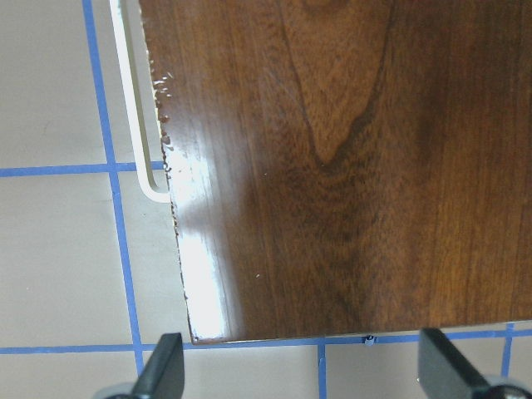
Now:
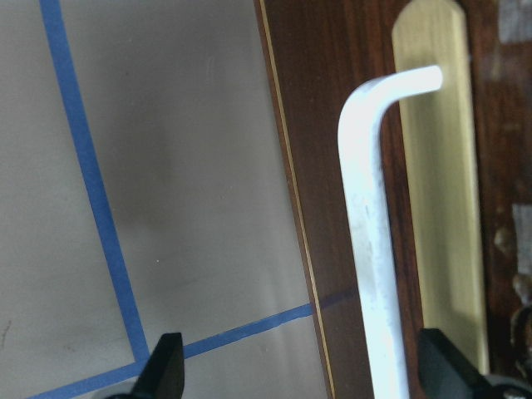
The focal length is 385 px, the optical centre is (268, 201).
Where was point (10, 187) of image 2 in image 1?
[55, 48]
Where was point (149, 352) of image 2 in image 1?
[115, 160]
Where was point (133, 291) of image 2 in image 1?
[109, 120]
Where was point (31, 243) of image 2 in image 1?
[62, 80]
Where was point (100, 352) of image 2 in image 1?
[90, 152]
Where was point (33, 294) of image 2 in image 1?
[60, 109]
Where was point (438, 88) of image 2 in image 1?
out of view
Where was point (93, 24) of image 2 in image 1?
out of view
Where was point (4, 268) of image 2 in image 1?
[49, 92]
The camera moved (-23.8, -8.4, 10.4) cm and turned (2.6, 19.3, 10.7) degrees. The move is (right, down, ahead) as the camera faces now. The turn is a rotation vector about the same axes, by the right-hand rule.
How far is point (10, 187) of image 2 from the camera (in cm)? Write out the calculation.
In image 1: (55, 48)
Lens distortion: small
Corrected for the turn = (55, 48) rotated by (-2.6, -19.3, -10.7) degrees = (-192, 91)
Parallax in x = -192 - 10 = -202 px
Pixels from centre = -192 - 268 = -460 px
Depth = (focal length × move right - pixels from centre × move ahead) / parallax = (385 × (-23.8) - (-460) × 10.4) / (-202) = (-9163 - (-4784)) / (-202) = -4379 / (-202) = 21.7 cm
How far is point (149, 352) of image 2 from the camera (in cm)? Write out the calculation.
In image 1: (115, 160)
Lens distortion: small
Corrected for the turn = (115, 160) rotated by (-2.6, -19.3, -10.7) degrees = (-70, 220)
Parallax in x = -70 - 149 = -219 px
Pixels from centre = -70 - 268 = -338 px
Depth = (focal length × move right - pixels from centre × move ahead) / parallax = (385 × (-23.8) - (-338) × 10.4) / (-219) = (-9163 - (-3515.2)) / (-219) = -5647.8 / (-219) = 25.8 cm
